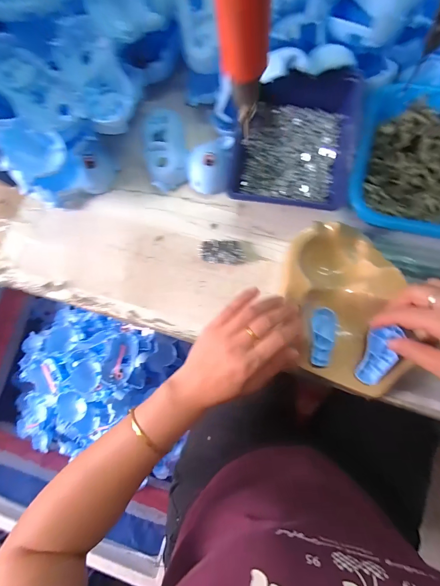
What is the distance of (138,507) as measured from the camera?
77.0cm

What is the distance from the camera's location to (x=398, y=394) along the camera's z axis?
1.057ft

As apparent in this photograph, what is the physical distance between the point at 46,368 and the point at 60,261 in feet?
1.245

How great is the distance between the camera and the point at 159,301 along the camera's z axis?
15.41 inches

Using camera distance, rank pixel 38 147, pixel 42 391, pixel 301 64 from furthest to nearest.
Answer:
pixel 42 391 → pixel 38 147 → pixel 301 64

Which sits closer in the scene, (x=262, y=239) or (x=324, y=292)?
(x=324, y=292)

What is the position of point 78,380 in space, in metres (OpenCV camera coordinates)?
(-0.305, 0.189, 0.602)

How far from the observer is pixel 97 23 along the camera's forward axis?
1.128 feet

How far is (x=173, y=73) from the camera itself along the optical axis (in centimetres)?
42.4

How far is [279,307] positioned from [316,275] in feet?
0.265

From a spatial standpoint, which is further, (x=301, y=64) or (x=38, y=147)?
(x=38, y=147)

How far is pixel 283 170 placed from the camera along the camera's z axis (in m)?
0.380

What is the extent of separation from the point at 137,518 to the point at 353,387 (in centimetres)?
71.5

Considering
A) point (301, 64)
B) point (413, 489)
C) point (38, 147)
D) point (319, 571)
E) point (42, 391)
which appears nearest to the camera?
point (319, 571)

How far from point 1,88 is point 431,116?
0.511 m

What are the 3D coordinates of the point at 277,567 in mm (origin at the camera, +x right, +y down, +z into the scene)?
(38, 181, 181)

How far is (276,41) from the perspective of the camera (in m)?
0.327

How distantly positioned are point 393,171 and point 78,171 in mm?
406

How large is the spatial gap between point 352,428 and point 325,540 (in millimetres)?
317

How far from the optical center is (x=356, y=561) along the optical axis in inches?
7.52

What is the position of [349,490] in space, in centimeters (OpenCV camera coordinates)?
(16.7, 25.6, 35.7)

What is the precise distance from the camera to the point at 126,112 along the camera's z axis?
35.8 centimetres

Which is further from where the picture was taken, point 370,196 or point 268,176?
point 268,176
